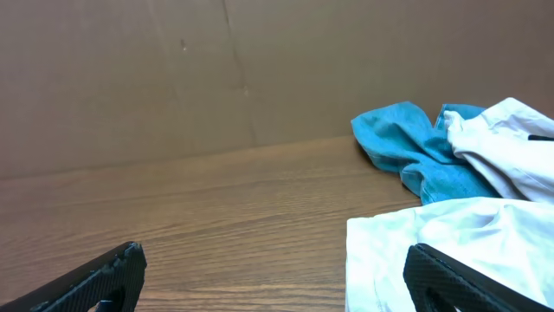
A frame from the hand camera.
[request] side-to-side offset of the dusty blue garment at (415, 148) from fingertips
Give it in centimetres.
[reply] To line the gripper up with the dusty blue garment at (415, 148), it needs to move 21.6 centimetres to the right.
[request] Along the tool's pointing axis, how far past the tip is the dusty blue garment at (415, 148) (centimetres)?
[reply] Depth-wise, along the approach, the dusty blue garment at (415, 148) lies in front of the fingers by 32.6 centimetres.
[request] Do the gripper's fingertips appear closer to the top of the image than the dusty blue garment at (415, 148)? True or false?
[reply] False.
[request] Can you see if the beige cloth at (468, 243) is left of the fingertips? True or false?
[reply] false
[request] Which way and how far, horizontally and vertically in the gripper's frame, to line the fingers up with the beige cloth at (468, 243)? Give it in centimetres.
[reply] Aligning the claw with the beige cloth at (468, 243) in the end effector's frame takes 15.7 centimetres to the right and 8.8 centimetres down.
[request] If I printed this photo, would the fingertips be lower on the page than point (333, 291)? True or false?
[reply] False.
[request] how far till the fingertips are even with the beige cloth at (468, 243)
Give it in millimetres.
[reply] In the gripper's forward direction, the gap from the tips to the beige cloth at (468, 243) measures 106 millimetres.
